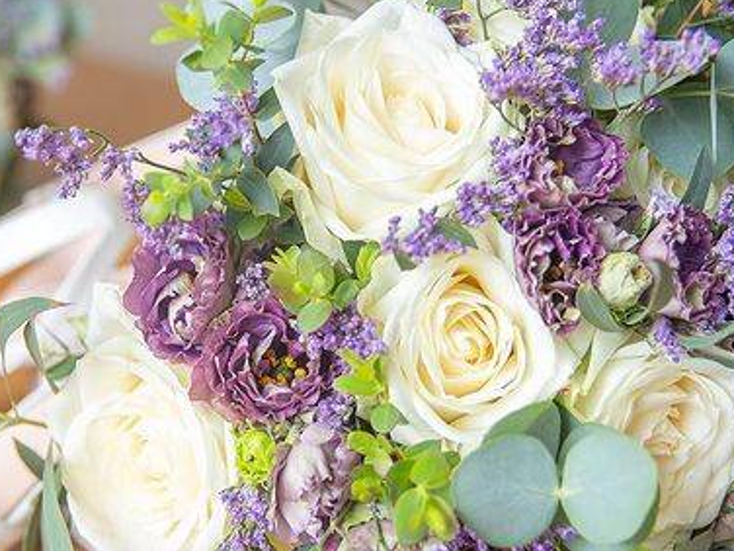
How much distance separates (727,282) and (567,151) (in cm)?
8

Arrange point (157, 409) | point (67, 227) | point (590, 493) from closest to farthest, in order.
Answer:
1. point (590, 493)
2. point (157, 409)
3. point (67, 227)

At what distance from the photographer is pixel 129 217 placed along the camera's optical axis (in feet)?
1.69

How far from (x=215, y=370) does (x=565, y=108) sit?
0.56ft

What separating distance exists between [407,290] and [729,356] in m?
0.13

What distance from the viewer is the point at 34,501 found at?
640 millimetres

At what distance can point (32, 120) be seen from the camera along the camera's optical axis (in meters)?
1.24

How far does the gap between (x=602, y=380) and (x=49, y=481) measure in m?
0.24

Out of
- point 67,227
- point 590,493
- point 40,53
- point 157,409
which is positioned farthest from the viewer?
point 40,53

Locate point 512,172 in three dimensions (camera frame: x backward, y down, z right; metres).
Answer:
(-0.49, -0.04, 0.06)

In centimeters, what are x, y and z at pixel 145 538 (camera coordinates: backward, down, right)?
(-53, 11, -9)

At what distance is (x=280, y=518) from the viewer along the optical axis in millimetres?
498

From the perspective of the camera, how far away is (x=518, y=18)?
0.54 metres

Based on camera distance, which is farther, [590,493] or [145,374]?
[145,374]

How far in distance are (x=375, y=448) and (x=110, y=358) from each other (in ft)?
0.42

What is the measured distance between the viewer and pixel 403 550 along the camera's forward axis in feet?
1.56

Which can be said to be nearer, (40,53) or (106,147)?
(106,147)

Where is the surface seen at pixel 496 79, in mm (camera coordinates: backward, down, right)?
(-484, -74, 49)

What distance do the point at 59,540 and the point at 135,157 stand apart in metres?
0.17

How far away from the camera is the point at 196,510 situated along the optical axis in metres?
0.52

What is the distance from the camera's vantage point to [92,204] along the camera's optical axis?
780mm

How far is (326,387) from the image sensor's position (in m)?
0.50
